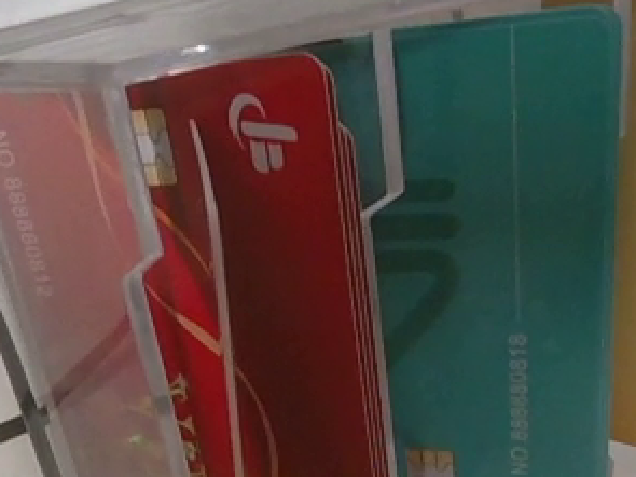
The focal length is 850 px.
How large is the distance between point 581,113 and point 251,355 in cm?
5.6

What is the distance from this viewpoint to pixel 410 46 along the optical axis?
12.0 centimetres

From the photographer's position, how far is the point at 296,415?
12.8 centimetres

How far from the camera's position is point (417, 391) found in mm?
142

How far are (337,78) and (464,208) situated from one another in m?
0.029

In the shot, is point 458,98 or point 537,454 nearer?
point 458,98

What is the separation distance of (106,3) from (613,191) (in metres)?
0.082

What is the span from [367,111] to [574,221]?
3.4 cm

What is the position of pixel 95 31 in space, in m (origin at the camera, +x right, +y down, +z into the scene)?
(-0.034, -0.032, 0.133)

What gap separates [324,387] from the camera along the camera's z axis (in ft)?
0.411

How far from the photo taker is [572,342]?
133mm

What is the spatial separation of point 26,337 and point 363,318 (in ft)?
0.203

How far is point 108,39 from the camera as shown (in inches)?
4.94

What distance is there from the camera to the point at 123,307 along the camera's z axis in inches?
4.95

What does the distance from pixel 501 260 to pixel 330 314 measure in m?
0.028

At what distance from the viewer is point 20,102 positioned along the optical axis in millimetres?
118

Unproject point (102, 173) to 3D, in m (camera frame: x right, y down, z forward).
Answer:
(-0.030, -0.009, 0.116)

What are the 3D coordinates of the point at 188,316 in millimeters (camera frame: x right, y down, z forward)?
(-19, 12, 125)

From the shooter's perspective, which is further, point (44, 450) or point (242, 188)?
point (44, 450)

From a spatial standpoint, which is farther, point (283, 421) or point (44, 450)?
point (44, 450)

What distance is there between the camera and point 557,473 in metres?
0.142
